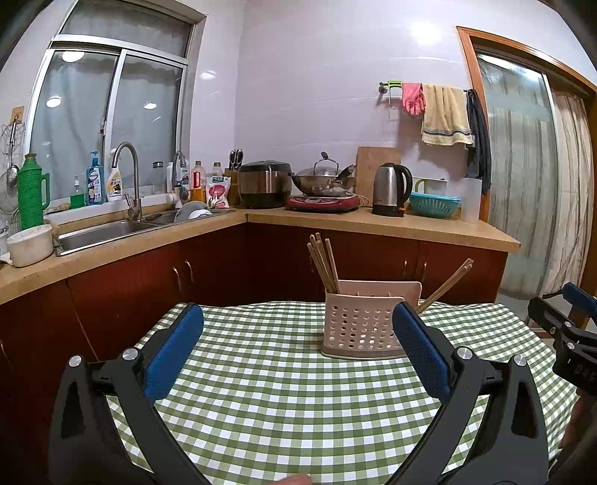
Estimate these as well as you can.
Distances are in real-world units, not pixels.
Measure point (x=495, y=218) to point (x=129, y=274), straight line. Roughly is fine. Don't use digits.
Answer: one hundred ninety-five centimetres
Hey, which is nearer the camera, point (x=495, y=218) or point (x=206, y=338)?
Answer: point (x=206, y=338)
Point (x=419, y=190) further away than point (x=215, y=361)?
Answer: yes
From this vantage point, how far off is point (x=230, y=138)? Roughly is fine. Don't use digits.
Answer: one hundred fifty-eight centimetres
